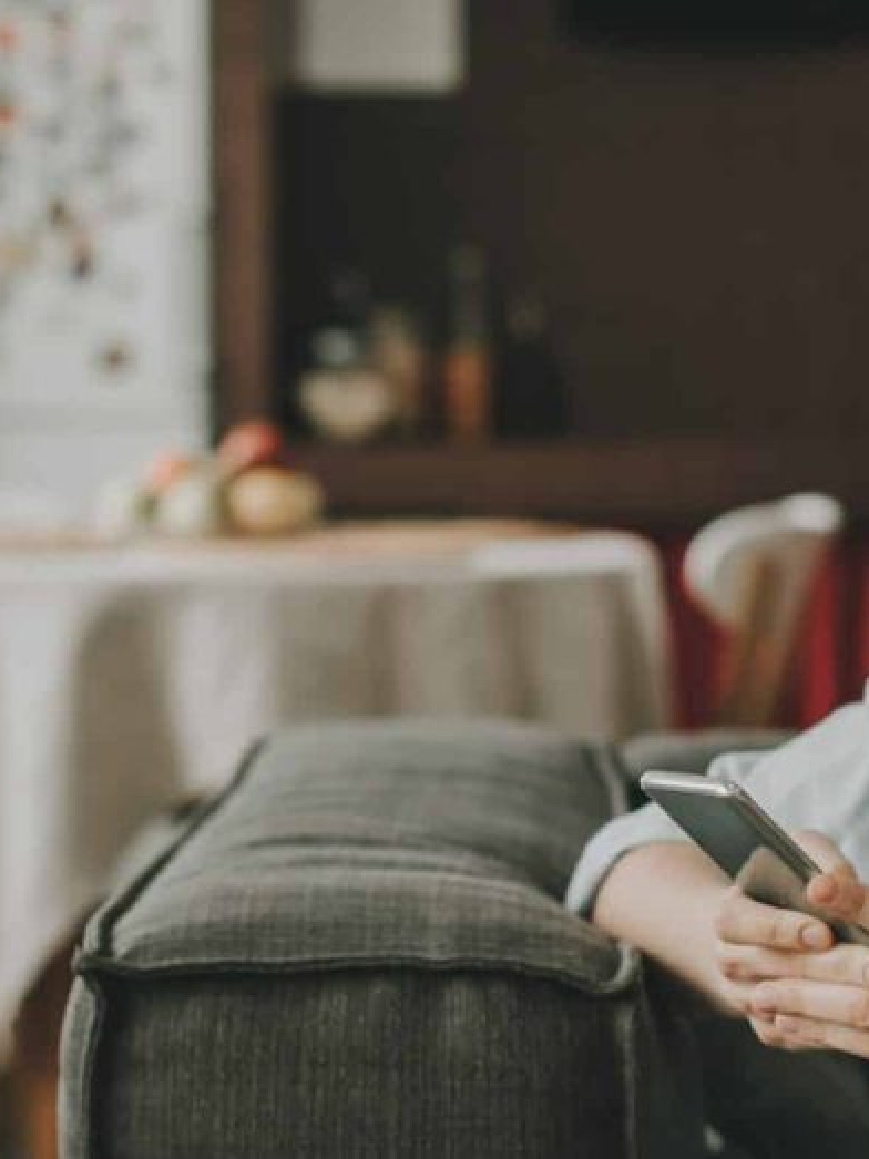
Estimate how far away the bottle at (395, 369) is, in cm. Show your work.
Opposite edges: (390, 303), (412, 439)
Actual size ≈ 24.0 cm
Size in pixels = √((412 − 390)² + (439 − 303)²) = 138 px
Focal length ≈ 2770 px
Distance from the camera = focal length × actual size ÷ size in pixels = 2770 × 24.0 ÷ 138 = 481.7 cm
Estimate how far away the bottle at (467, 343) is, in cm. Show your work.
Opposite edges: (467, 241), (467, 446)
Actual size ≈ 36.1 cm
Size in pixels = 446 − 241 = 205 px
Distance from the camera = focal length × actual size ÷ size in pixels = 2770 × 36.1 ÷ 205 = 487.8 cm
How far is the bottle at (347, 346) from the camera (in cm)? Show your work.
Opposite edges: (331, 276), (376, 439)
Actual size ≈ 28.4 cm
Size in pixels = √((376 − 331)² + (439 − 276)²) = 169 px
Distance from the camera = focal length × actual size ÷ size in pixels = 2770 × 28.4 ÷ 169 = 465.5 cm
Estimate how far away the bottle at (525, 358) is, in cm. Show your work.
Opposite edges: (531, 294), (530, 440)
Actual size ≈ 26.6 cm
Size in pixels = √((531 − 530)² + (440 − 294)²) = 146 px
Distance from the camera = focal length × actual size ÷ size in pixels = 2770 × 26.6 ÷ 146 = 504.7 cm
